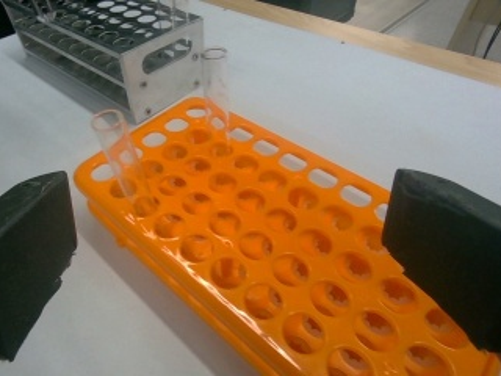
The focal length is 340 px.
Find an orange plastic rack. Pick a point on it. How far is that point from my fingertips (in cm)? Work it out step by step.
Where the fingertips would meet: at (231, 207), depth: about 11.2 cm
Orange plastic rack: at (257, 238), depth: about 19.0 cm
Forward = object depth - fingertip depth = 19.0 - 11.2 = 7.8 cm
Right of the fingertips: about 2.1 cm
Down from the fingertips: about 2.2 cm
Straight-line distance = sqrt(forward^2 + right^2 + down^2) = sqrt(7.8^2 + 2.1^2 + 2.2^2) = 8.4 cm
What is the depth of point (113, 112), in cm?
15.8
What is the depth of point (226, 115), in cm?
21.6
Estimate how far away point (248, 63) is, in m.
0.41
